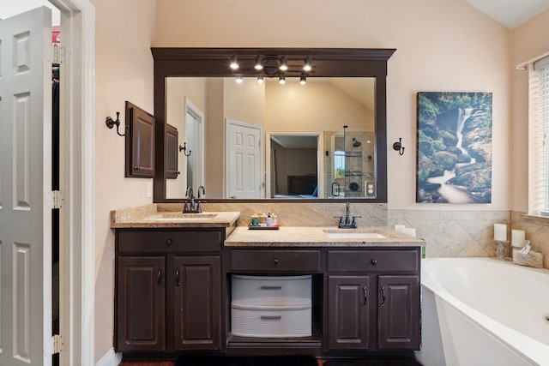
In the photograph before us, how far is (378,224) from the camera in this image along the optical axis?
244cm

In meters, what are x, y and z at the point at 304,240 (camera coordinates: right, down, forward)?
(0.21, 0.41, 1.88)

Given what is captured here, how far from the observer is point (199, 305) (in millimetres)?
1852

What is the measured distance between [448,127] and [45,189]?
120 inches

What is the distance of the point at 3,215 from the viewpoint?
5.10 ft

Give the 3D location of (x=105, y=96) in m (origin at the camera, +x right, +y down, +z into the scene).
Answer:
(-1.09, -0.56, 1.72)

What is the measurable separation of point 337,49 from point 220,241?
1925mm

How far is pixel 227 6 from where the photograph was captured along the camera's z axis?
2463 millimetres

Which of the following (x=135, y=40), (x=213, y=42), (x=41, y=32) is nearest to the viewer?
(x=41, y=32)

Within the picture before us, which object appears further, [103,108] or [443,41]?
[443,41]

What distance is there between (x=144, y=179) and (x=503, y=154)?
3.24m

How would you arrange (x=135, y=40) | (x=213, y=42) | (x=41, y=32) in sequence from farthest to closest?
(x=213, y=42) > (x=135, y=40) > (x=41, y=32)

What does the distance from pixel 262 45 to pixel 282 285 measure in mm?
2082

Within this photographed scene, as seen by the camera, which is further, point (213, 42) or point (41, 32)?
point (213, 42)

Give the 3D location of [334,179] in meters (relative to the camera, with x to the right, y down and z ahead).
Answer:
(0.55, -0.03, 2.44)

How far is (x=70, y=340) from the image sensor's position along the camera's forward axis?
152 cm

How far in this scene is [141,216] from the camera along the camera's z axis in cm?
212

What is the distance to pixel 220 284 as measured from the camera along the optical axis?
1.86m

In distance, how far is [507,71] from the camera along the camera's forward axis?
2471 mm

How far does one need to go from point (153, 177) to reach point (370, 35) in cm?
237

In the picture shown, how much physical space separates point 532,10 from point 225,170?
293 cm

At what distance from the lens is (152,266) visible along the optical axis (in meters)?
1.85

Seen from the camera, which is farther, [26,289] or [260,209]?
[260,209]
